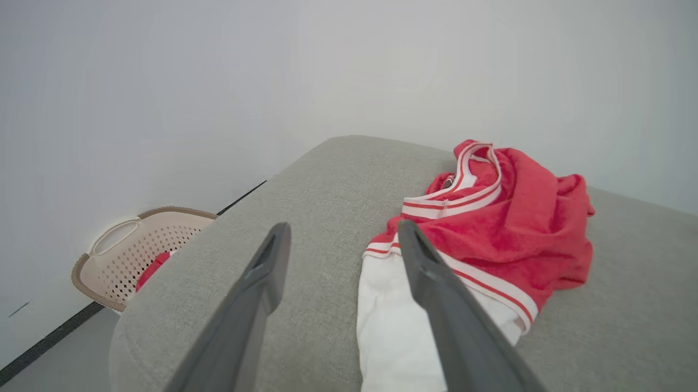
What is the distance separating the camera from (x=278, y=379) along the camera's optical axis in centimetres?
17.8

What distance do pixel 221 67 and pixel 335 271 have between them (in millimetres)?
705

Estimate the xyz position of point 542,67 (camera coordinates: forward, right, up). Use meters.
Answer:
(0.500, 0.369, 0.220)

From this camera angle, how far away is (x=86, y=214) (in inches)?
24.93

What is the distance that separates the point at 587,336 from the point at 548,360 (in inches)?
1.77

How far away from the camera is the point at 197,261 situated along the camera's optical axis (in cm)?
25.9

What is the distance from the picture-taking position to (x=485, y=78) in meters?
0.545

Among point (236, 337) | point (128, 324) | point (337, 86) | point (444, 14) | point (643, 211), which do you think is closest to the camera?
point (236, 337)

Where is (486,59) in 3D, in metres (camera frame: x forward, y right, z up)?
(0.527, 0.275, 0.246)

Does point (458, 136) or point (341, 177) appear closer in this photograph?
point (341, 177)

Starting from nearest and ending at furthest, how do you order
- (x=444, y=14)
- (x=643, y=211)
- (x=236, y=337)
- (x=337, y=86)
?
(x=236, y=337) → (x=643, y=211) → (x=444, y=14) → (x=337, y=86)

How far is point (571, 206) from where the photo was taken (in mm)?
226

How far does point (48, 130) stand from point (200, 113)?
0.315 m

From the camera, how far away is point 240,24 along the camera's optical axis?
0.683 metres

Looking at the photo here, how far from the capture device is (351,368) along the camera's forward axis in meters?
0.179

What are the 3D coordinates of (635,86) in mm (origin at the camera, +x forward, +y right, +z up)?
(459, 521, 175)

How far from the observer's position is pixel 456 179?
30.9 centimetres

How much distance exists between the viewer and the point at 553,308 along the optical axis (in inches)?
8.62

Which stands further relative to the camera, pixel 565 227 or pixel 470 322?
pixel 565 227

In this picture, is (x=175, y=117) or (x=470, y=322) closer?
(x=470, y=322)

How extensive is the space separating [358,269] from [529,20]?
0.537 metres

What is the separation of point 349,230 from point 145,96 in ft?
2.095

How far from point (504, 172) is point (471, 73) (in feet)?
1.110
